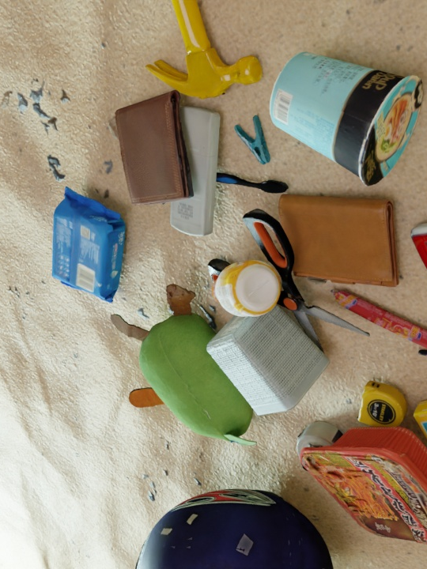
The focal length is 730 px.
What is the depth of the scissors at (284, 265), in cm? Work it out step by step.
Opposite edges: (258, 208), (359, 334)
True size parallel to the image plane ≈ 19.1 cm
Size in the image = sqrt((359 - 258)^2 + (334 - 208)^2) = 161 px
Depth = focal length * true size / size in the image = 730 * 19.1 / 161 = 86.6 cm
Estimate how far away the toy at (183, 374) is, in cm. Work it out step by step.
Opposite edges: (172, 283), (248, 445)
True size parallel to the image plane ≈ 24.1 cm
Size in the image = sqrt((248 - 172)^2 + (445 - 283)^2) = 179 px
Depth = focal length * true size / size in the image = 730 * 24.1 / 179 = 98.3 cm
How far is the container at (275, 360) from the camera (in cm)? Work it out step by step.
Opposite edges: (234, 316), (300, 401)
True size parallel to the image plane ≈ 13.1 cm
Size in the image = sqrt((300 - 234)^2 + (401 - 316)^2) = 108 px
Depth = focal length * true size / size in the image = 730 * 13.1 / 108 = 88.5 cm
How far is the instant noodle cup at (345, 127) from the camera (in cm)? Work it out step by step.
Opposite edges: (286, 62), (408, 142)
True size parallel to the image plane ≈ 14.1 cm
Size in the image = sqrt((408 - 286)^2 + (142 - 62)^2) = 146 px
Depth = focal length * true size / size in the image = 730 * 14.1 / 146 = 70.5 cm
